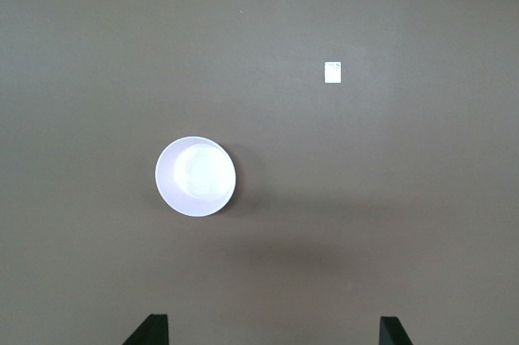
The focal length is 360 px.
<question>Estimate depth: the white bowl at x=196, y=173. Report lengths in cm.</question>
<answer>about 57.0 centimetres</answer>
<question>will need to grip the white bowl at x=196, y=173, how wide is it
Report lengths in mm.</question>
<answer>about 118 millimetres</answer>
